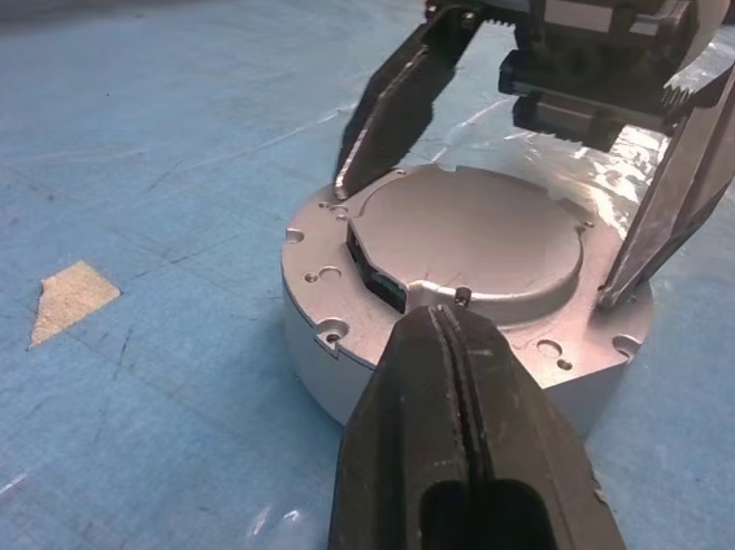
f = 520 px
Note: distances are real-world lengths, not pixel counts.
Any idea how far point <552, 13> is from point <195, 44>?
32.3 cm

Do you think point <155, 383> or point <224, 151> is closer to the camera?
point <155, 383>

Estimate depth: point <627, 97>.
15.3 cm

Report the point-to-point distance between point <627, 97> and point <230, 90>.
24.3 cm

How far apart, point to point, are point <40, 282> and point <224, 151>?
11.1 cm

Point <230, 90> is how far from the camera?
32.2 cm

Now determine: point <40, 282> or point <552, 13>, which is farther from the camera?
point <40, 282>

